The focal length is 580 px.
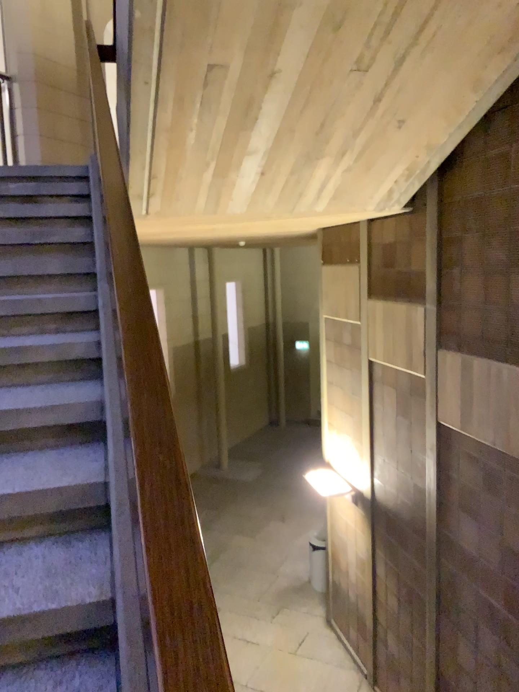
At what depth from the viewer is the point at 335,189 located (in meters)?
4.38

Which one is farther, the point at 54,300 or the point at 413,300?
the point at 413,300

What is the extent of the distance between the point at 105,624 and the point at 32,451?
2.16ft

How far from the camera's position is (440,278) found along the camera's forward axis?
4.44 m

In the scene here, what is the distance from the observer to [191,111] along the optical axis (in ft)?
10.5

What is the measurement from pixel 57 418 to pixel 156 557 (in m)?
1.53

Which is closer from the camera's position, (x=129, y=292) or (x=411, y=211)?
(x=129, y=292)

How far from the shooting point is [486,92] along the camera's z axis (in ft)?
11.3

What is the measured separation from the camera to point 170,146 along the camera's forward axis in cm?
346

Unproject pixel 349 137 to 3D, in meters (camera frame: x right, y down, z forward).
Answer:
(0.57, -1.27, 3.67)

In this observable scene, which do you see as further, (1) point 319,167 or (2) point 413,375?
(2) point 413,375

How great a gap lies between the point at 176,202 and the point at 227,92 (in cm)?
125

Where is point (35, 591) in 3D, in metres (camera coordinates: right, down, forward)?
(-0.51, 0.58, 1.33)

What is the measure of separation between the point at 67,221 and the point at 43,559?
2051 millimetres

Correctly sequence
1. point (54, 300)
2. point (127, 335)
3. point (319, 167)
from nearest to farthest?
point (127, 335), point (54, 300), point (319, 167)

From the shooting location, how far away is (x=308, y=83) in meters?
3.14

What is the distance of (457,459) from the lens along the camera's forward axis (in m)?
4.38

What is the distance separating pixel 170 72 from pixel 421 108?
1.53m

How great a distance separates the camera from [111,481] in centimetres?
141

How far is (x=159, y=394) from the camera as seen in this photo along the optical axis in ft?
1.89

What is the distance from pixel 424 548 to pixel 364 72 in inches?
149

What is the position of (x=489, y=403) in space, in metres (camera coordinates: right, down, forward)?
(1.55, 0.43, 3.90)

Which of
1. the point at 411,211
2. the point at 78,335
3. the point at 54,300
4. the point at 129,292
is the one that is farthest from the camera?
the point at 411,211
